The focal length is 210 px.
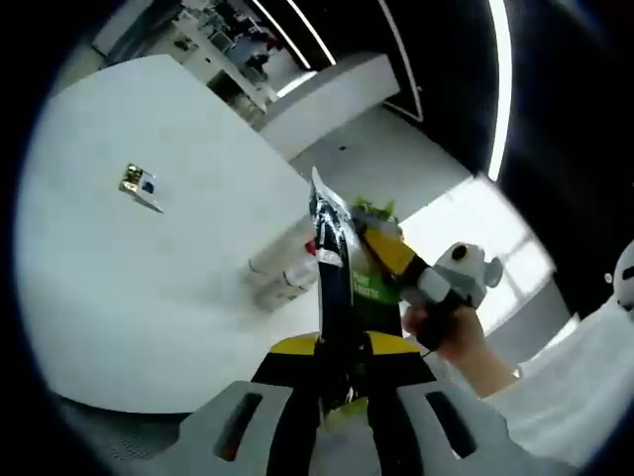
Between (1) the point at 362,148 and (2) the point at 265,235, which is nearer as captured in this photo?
(2) the point at 265,235

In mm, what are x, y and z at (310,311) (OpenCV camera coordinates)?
(-64, 161, 479)

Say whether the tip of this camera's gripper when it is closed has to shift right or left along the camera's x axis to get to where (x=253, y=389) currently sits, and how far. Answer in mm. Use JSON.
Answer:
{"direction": "left", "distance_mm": 27}

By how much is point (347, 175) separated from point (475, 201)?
6.175ft

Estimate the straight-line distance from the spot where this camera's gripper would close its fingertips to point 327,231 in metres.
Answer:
0.061

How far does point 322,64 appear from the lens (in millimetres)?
3823

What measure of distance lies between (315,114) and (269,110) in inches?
26.40

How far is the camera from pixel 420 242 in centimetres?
237.7

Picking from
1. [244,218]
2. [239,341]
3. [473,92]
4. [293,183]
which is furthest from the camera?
[473,92]

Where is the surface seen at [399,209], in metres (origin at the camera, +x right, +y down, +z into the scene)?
(0.802, -0.442, 2.591)

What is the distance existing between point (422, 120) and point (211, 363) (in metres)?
3.730

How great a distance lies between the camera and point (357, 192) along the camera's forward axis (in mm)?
2895

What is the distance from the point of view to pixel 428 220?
240.5 cm

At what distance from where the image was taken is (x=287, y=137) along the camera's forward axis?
2598mm

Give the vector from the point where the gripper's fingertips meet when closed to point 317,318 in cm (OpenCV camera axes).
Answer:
(-4.6, 13.1, 36.2)

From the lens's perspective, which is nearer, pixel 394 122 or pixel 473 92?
pixel 473 92

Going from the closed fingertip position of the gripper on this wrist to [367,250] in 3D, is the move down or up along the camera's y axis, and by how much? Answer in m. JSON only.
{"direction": "up", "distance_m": 0.045}

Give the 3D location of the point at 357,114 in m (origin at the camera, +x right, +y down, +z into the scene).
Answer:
(0.289, -1.894, 2.641)

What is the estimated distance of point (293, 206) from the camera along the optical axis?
32.76 inches

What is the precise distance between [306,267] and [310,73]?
19.466ft

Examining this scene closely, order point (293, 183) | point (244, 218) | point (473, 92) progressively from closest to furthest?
point (244, 218) → point (293, 183) → point (473, 92)

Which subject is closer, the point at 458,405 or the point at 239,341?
the point at 458,405

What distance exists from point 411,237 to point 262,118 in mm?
2584

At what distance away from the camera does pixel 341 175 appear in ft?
10.109

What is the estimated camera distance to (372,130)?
3.130 meters

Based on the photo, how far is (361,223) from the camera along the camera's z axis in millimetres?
182

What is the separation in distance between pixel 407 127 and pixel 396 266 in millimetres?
3541
